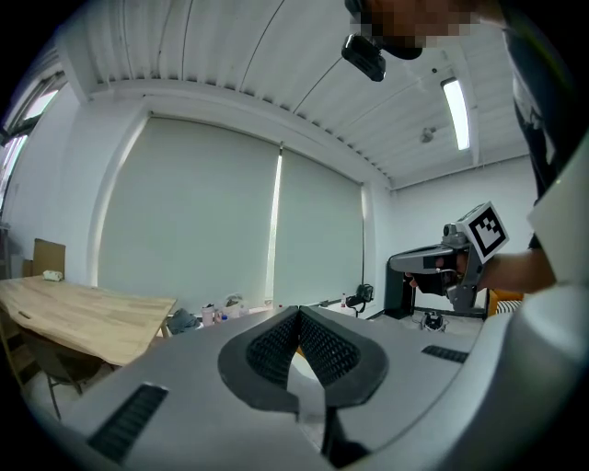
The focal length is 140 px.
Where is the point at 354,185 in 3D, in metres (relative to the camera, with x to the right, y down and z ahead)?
(1.131, -1.002, 2.463)

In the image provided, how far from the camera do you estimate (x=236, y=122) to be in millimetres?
1333

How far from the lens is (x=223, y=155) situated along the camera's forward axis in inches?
52.17

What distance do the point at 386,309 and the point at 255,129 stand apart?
141.49 inches

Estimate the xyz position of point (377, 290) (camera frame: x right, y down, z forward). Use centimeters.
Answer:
(143.2, 92.9, 214.4)

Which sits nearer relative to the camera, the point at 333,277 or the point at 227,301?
the point at 227,301

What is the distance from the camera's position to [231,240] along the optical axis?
1.32 metres

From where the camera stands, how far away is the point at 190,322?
2.991 ft

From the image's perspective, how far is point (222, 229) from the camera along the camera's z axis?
1283 mm

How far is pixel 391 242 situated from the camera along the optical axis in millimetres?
2576

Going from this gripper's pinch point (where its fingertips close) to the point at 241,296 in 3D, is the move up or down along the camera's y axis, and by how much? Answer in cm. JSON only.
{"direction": "down", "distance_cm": 55.7}

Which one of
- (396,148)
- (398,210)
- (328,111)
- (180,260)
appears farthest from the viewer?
(398,210)

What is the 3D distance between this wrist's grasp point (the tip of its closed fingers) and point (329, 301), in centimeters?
201.1

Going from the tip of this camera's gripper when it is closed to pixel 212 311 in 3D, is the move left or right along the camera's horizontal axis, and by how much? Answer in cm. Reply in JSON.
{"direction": "left", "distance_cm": 70.2}

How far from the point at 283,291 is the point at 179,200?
1.45 metres

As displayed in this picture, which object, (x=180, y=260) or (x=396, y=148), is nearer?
(x=180, y=260)

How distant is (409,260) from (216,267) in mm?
1427

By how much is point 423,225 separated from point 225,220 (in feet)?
11.16

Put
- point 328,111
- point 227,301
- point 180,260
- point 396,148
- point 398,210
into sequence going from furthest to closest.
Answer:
point 398,210, point 396,148, point 328,111, point 227,301, point 180,260

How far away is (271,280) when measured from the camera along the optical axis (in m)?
1.48

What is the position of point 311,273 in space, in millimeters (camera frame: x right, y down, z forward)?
(201, 470, 1750)

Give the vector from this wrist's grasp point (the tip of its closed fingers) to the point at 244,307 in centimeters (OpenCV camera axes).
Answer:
(-51.1, 63.6, 111.8)

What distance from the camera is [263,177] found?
1.56m

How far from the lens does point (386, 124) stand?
141.5 cm

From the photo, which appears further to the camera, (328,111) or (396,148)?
(396,148)

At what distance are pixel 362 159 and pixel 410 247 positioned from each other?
6.630 ft

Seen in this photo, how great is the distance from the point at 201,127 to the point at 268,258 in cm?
176.7
